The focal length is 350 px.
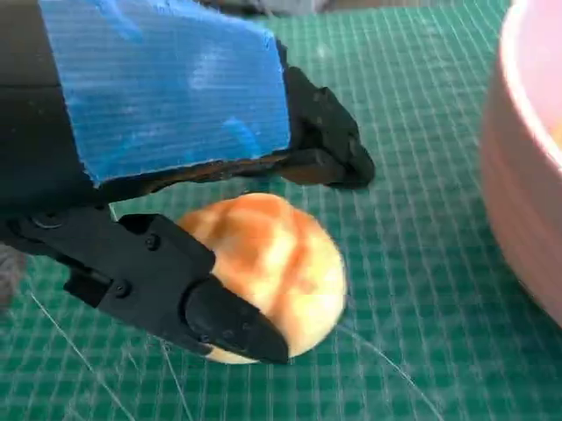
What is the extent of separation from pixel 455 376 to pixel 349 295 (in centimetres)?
5.4

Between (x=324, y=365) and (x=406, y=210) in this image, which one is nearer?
(x=324, y=365)

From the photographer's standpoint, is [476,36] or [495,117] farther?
[476,36]

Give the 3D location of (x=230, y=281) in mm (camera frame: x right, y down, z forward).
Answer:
(-17, 24, 119)

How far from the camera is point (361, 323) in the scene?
0.512 feet

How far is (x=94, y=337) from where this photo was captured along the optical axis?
6.40 inches

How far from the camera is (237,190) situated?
7.96 inches

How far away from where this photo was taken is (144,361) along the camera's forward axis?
0.508 feet

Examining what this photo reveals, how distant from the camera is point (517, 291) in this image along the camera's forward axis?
0.158m

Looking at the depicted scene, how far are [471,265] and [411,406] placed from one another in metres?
0.072

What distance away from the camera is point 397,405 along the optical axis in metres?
0.138

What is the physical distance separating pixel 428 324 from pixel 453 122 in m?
0.132

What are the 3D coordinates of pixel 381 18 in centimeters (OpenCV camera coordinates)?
(8.5, -16.2, 28.6)

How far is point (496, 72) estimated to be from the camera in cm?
10.0

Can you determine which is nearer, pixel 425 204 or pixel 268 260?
pixel 268 260

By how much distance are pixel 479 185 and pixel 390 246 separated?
6.5 centimetres

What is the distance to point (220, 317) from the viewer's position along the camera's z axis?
0.096 metres

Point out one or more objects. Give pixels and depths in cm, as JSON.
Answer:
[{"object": "round bun", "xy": [263, 262], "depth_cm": 12.4}]
